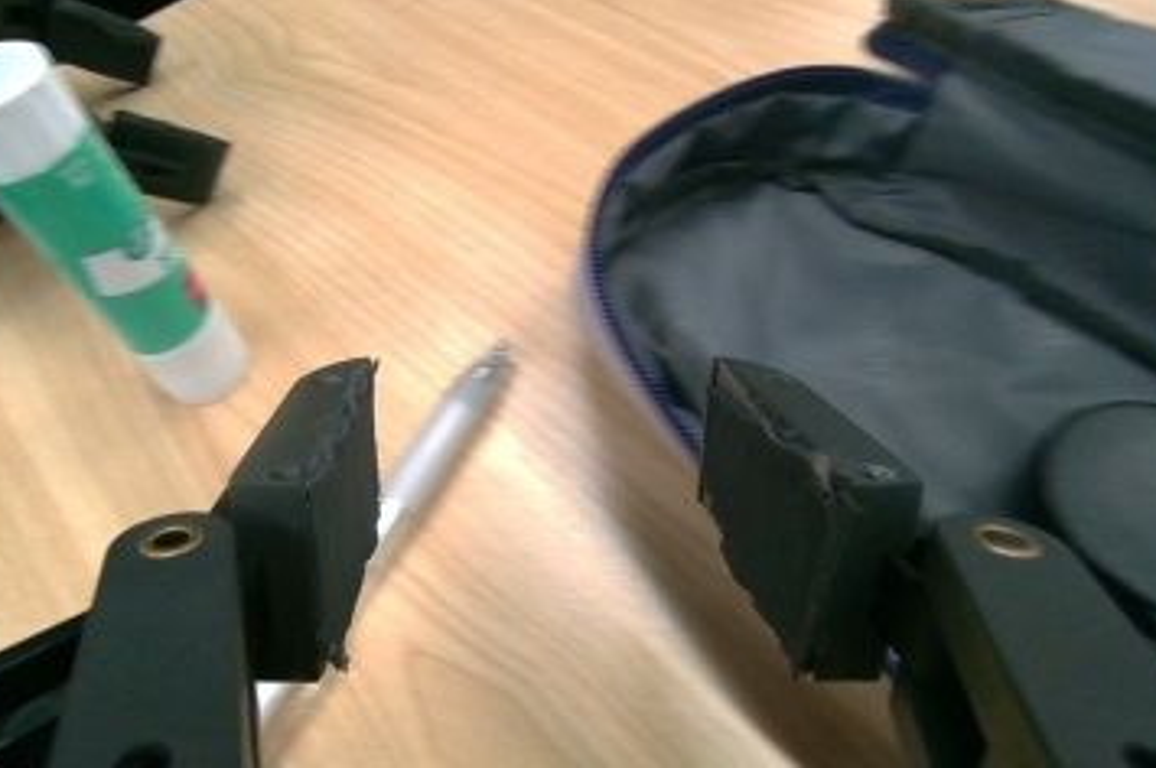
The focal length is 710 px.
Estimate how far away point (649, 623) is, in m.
0.151
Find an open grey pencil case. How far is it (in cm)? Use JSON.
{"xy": [900, 294], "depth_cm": 17.8}
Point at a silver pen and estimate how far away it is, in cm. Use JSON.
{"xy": [437, 453], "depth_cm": 17.3}
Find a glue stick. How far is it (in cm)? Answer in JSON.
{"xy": [79, 216], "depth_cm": 14.5}
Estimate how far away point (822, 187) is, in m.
0.198
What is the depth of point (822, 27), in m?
0.260
